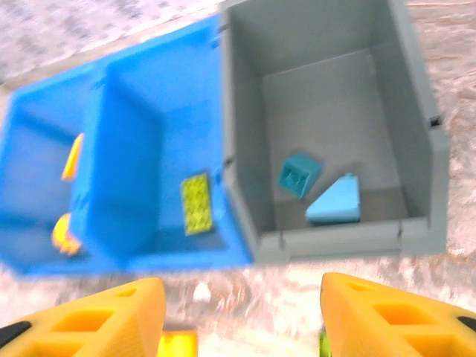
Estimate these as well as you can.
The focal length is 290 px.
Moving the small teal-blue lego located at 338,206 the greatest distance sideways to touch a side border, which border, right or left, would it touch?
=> Left.
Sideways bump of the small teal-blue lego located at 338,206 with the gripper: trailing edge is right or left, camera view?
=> Left.
